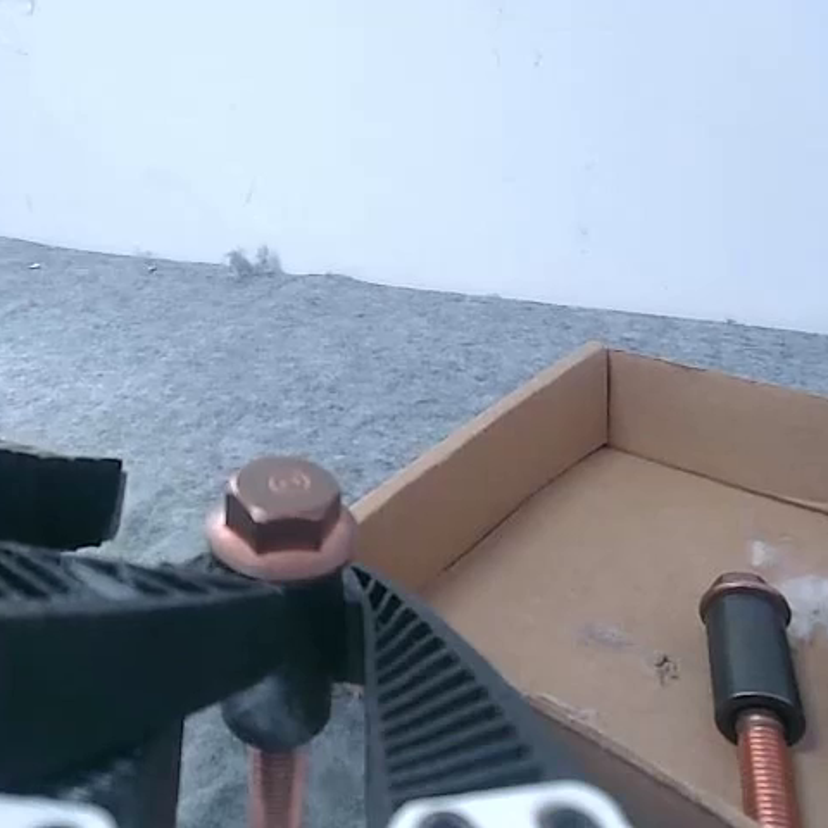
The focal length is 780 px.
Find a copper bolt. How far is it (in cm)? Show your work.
Position in the image: (770, 746)
Edge pixels: (740, 773), (790, 766)
Size in the image = √((790 − 740)² + (773 − 766)²) = 50 px
Physical size ≈ 1.0 cm
Depth = focal length × physical size / size in the image = 780 × 1.0 / 50 = 15.6 cm
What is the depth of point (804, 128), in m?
0.34
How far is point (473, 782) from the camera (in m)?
0.08
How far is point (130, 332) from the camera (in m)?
0.44
